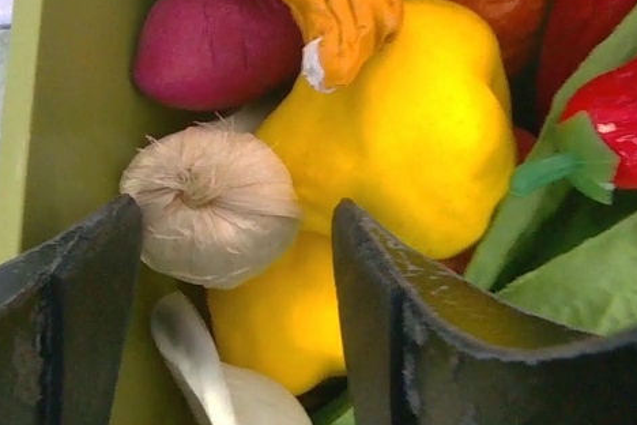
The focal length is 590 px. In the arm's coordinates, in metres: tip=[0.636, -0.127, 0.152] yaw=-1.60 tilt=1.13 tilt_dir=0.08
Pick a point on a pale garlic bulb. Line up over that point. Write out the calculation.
Pale garlic bulb: at (211, 203)
Going straight down, the gripper lands at: (234, 204)
Gap right in the image ≈ -0.005 m
Gap up in the image ≈ 0.001 m
Image right, in the arm's axes = (cos(yaw), sin(yaw)) = (cos(-1.60), sin(-1.60)) = (-0.029, -1.000)
Image up, in the arm's axes = (-sin(yaw), cos(yaw)) = (1.000, -0.029)
Move = gap right * image right + gap up * image up = -0.005 * (-0.029, -1.000) + 0.001 * (1.000, -0.029) = (0.001, 0.005) m
Goal = tip + move = (0.636, -0.127) + (0.001, 0.005) = (0.637, -0.122) m
Length of the move = sqrt(0.001^2 + 0.005^2) = 0.005 m
Lined up before moving (within 0.02 m)? 0.005 < 0.02, so yes
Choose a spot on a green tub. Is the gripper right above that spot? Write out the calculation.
Green tub: at (71, 78)
Going straight down, the gripper lands at: (234, 204)
Gap right in the image ≈ -0.034 m
Gap up in the image ≈ 0.028 m
Image right, in the arm's axes = (cos(yaw), sin(yaw)) = (cos(-1.60), sin(-1.60)) = (-0.029, -1.000)
Image up, in the arm's axes = (-sin(yaw), cos(yaw)) = (1.000, -0.029)
Move = gap right * image right + gap up * image up = -0.034 * (-0.029, -1.000) + 0.028 * (1.000, -0.029) = (0.029, 0.033) m
Goal = tip + move = (0.636, -0.127) + (0.029, 0.033) = (0.665, -0.094) m
Length of the move = sqrt(0.029^2 + 0.033^2) = 0.044 m
Lined up (within 0.02 m)? 0.044 >= 0.02, so no
